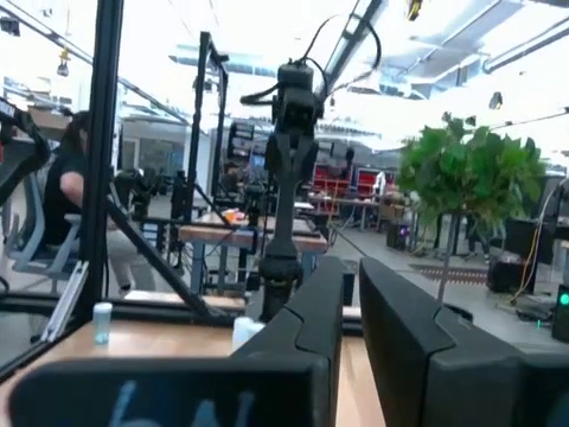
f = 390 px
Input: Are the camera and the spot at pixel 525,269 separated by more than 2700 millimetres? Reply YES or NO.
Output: YES
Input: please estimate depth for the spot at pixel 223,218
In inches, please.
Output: 92.2 inches
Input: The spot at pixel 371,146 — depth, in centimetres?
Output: 551.3 centimetres
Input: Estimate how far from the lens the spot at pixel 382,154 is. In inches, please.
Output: 218.0 inches
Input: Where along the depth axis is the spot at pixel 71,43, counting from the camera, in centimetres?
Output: 507.5 centimetres
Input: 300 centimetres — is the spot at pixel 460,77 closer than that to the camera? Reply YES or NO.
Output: NO
